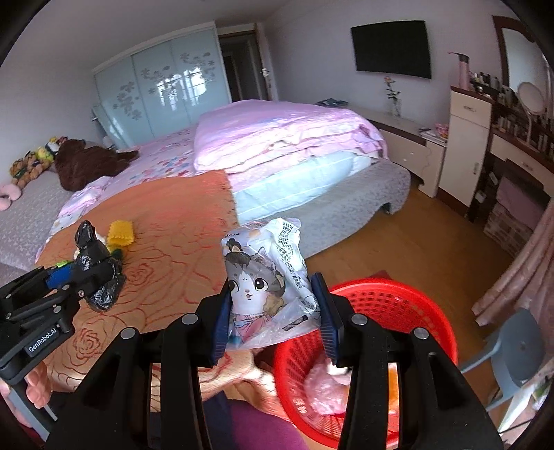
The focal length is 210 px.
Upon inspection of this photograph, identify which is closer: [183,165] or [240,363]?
[240,363]

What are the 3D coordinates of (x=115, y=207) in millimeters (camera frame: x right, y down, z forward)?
(-409, -52, 435)

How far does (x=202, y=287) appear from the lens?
219 mm

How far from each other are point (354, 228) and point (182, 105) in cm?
341.5

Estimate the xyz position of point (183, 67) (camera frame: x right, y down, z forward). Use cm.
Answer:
(-150.5, -264.5, 252.6)

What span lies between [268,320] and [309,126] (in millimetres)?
852

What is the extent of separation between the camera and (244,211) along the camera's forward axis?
2.726ft

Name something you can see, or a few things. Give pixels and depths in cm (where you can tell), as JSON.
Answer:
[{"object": "grey-blue stool", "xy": [512, 346]}, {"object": "cartoon cat", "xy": [266, 277], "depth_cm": 10.6}, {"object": "red basket", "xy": [398, 311], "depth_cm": 23.5}]

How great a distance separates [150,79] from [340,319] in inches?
157.25

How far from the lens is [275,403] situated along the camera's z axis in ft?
0.55

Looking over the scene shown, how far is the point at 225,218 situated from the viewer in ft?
1.10

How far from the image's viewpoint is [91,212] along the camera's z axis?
0.46m

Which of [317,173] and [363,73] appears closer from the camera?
[317,173]

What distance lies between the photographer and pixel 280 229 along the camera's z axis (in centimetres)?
11.4

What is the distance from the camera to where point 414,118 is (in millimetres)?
1359

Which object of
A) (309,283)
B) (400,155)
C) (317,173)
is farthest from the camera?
(400,155)

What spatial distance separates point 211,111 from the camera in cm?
176.0

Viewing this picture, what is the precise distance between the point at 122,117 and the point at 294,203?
3599 mm
